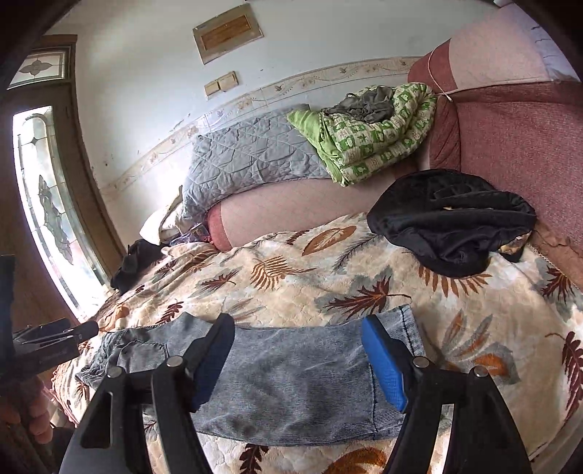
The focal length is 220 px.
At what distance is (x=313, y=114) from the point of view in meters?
0.655

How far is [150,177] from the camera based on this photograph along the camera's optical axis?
1.044 meters

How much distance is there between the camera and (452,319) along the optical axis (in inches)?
9.31

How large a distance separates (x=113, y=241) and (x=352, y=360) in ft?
5.167

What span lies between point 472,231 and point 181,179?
1.237 m

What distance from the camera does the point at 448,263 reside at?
31.4cm

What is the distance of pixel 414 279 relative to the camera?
341mm

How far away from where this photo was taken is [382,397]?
179mm

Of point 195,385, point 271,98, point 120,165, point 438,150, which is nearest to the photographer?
point 195,385

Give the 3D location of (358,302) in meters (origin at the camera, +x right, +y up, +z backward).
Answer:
(0.101, -0.072, -0.347)

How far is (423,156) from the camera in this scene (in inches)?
24.21

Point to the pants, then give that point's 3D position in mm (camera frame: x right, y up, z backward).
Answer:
(292, 379), at (-4, -146, -239)

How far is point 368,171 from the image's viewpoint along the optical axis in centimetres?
60.2

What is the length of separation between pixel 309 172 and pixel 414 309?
0.540 metres

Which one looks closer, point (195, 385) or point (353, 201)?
point (195, 385)

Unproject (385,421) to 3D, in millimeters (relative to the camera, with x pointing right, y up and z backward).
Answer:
(78, -143, -145)

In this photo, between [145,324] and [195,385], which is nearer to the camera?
[195,385]

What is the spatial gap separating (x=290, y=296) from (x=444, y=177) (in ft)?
1.654
